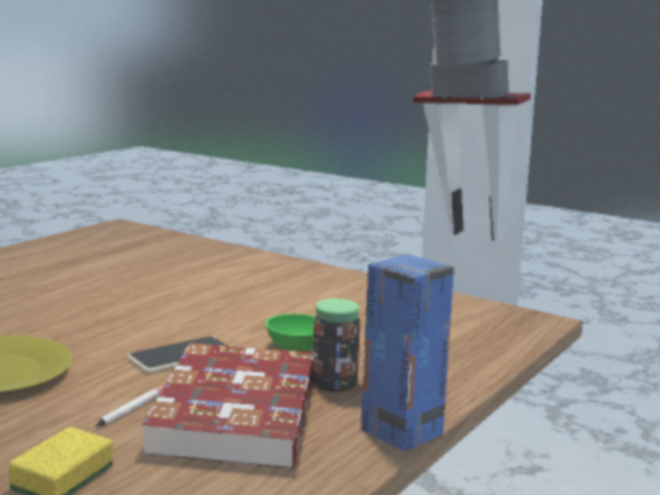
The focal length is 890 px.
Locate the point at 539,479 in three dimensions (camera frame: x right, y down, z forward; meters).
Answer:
(0.523, 0.584, 2.362)

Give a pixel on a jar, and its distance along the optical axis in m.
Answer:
[336, 345], 1.157 m

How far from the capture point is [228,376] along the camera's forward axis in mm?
1123

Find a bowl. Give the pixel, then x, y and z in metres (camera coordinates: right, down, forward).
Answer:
[291, 326], at (-0.060, 0.118, 1.350)

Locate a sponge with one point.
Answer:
(60, 465)

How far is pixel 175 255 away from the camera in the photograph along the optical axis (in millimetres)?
1763

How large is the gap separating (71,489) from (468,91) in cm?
55.7

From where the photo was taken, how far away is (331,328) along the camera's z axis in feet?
3.777

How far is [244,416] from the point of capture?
3.339ft

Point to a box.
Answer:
(405, 350)

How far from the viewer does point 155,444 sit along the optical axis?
98.8cm

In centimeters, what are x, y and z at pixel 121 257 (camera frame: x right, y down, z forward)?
(-41.4, 2.0, 173.5)

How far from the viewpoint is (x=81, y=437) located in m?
0.953

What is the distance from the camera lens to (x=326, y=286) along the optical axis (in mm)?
1615

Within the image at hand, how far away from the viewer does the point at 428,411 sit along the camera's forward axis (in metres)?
1.052
